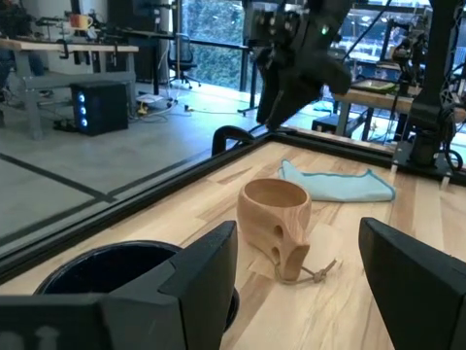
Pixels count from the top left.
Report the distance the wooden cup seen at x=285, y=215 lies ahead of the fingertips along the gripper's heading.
8.6 in or so.
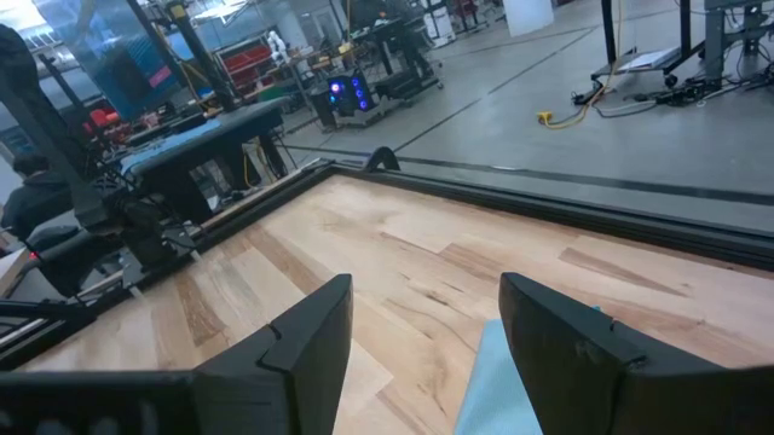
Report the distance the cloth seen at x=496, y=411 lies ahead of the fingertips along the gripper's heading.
3.5 in or so.
